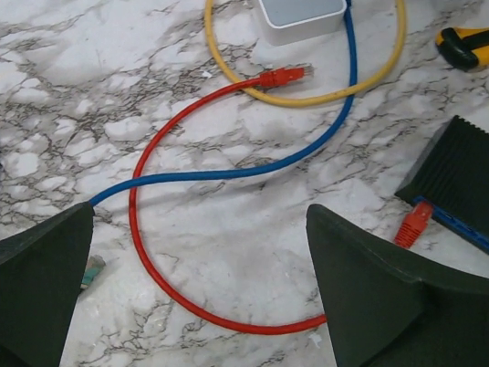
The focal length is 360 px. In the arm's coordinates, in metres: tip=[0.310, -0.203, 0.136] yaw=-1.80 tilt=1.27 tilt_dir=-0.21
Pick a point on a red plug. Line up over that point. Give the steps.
Red plug: pixel (414, 225)
Where the gripper would land: (218, 256)
Offset right in the image: about 0.133 m
Offset up in the image: about 0.015 m
Image right, in the arm's axes = (cos(yaw), sin(yaw)) = (cos(-1.80), sin(-1.80)) = (-0.227, -0.974)
Image up, in the arm's axes = (-sin(yaw), cos(yaw)) = (0.974, -0.227)
Move = offset right * image right + offset up * image up = 0.133 * (-0.227, -0.974) + 0.015 * (0.974, -0.227) = (-0.016, -0.133) m
Target = tip + move = (0.310, -0.203) + (-0.016, -0.133) = (0.294, -0.336) m
Distance to move = sqrt((-0.016)^2 + (-0.133)^2) = 0.134 m
Lined up before the move (within 0.02 m)? 0.134 >= 0.02, so no
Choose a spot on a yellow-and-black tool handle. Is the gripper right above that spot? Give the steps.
Yellow-and-black tool handle: pixel (469, 48)
Where the gripper would land: (218, 256)
Offset right in the image: about 0.202 m
Offset up in the image: about 0.155 m
Image right, in the arm's axes = (cos(yaw), sin(yaw)) = (cos(-1.80), sin(-1.80)) = (-0.227, -0.974)
Image up, in the arm's axes = (-sin(yaw), cos(yaw)) = (0.974, -0.227)
Move = offset right * image right + offset up * image up = 0.202 * (-0.227, -0.974) + 0.155 * (0.974, -0.227) = (0.105, -0.232) m
Target = tip + move = (0.310, -0.203) + (0.105, -0.232) = (0.415, -0.435) m
Distance to move = sqrt(0.105^2 + (-0.232)^2) = 0.255 m
Lined up (within 0.02 m)? 0.255 >= 0.02, so no
